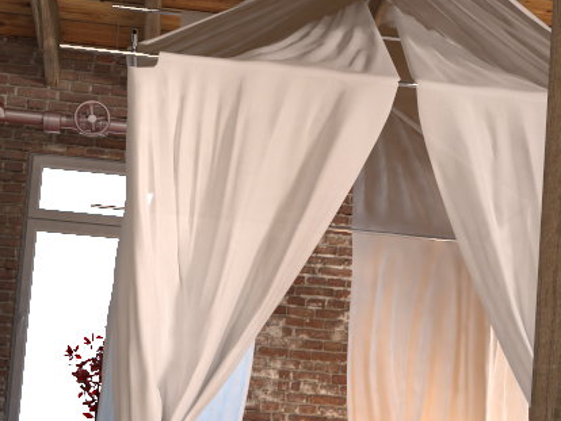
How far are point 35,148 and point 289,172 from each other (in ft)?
12.5

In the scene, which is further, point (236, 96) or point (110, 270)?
point (110, 270)

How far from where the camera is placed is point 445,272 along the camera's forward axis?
6.18 m

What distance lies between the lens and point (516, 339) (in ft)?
12.6

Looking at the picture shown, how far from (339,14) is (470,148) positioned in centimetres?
100

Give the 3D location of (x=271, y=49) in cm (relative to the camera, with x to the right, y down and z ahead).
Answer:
(-3, -55, 428)

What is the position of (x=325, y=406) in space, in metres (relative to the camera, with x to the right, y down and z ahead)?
(0.28, 1.20, 7.23)

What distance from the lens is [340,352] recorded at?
7321 mm

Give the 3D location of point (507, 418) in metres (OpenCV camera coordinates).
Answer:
(1.05, 0.96, 5.45)

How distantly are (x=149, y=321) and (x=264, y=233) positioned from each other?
1.57 ft

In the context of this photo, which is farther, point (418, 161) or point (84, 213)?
point (84, 213)

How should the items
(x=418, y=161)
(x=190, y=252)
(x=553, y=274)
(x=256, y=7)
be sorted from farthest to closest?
(x=418, y=161)
(x=256, y=7)
(x=190, y=252)
(x=553, y=274)

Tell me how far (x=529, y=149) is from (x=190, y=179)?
111 cm

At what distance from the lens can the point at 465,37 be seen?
459cm

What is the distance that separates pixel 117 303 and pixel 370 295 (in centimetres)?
246

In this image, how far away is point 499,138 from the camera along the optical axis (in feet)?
13.1

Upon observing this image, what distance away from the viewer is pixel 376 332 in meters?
6.06

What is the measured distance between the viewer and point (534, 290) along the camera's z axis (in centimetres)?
390

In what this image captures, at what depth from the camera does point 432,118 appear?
13.0 feet

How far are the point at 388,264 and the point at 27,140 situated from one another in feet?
8.29

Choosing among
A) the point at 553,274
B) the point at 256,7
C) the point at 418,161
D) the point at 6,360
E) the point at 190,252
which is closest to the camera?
the point at 553,274

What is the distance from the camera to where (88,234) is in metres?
7.39

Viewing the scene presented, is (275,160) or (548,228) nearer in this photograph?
(548,228)
